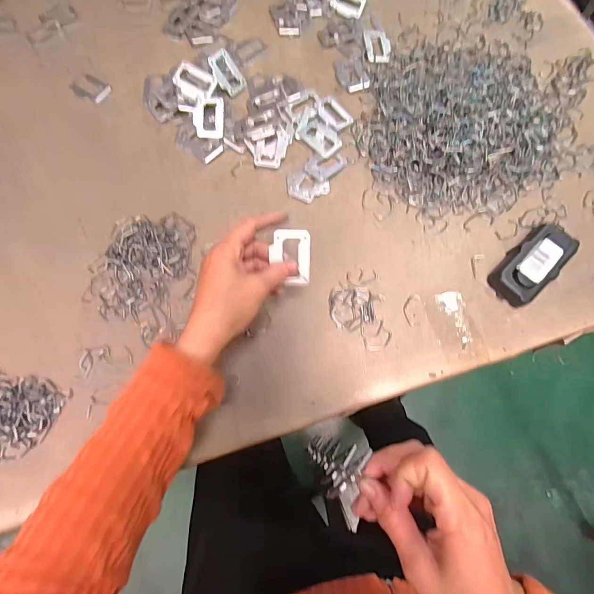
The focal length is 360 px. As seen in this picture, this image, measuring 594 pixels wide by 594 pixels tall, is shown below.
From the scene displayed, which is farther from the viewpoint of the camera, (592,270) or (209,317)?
(592,270)

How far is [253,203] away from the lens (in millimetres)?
450

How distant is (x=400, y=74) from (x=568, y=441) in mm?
1278

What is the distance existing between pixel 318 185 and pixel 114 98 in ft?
1.04

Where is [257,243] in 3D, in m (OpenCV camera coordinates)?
(-0.037, -0.050, 0.343)

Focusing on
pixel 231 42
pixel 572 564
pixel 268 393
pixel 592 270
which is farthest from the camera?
pixel 572 564

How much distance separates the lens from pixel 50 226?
44.3 cm

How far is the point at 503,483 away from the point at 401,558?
1120 mm

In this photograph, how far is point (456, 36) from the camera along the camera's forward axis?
1.756 ft

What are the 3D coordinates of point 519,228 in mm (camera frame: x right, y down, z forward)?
(268, -83, 438)

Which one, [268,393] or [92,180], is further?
[92,180]

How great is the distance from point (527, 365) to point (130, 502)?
1318mm

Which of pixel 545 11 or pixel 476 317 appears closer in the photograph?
pixel 476 317

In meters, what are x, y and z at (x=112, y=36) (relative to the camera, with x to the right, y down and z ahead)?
(-0.279, -0.395, 0.551)

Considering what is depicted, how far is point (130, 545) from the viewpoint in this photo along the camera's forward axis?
0.26 metres

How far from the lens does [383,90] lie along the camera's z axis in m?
0.50

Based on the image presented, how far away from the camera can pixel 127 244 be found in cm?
42.4

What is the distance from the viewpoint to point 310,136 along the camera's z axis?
0.47 m

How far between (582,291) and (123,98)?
633mm

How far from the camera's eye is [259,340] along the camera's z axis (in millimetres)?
397

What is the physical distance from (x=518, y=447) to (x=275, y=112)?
1.25 m

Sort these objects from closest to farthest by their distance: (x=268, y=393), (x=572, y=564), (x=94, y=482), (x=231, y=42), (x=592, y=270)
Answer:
(x=94, y=482), (x=268, y=393), (x=592, y=270), (x=231, y=42), (x=572, y=564)

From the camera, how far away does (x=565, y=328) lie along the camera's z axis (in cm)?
40.2
